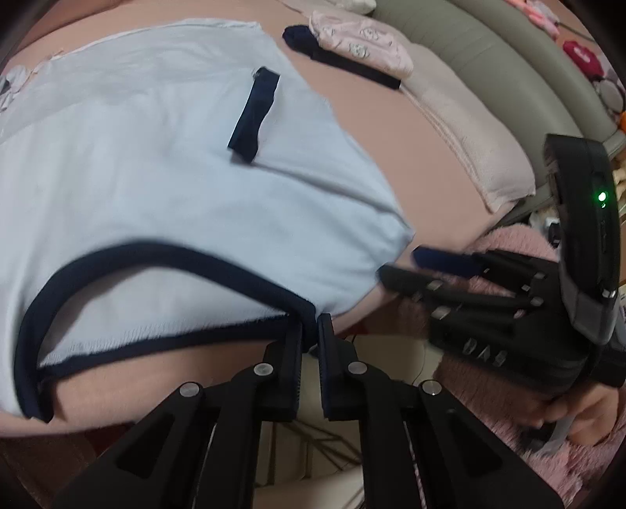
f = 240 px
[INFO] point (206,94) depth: 16 cm
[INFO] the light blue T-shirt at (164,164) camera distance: 13 cm
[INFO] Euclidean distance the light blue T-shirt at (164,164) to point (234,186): 5 cm
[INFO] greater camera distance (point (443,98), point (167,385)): point (443,98)
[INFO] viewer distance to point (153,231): 11 cm
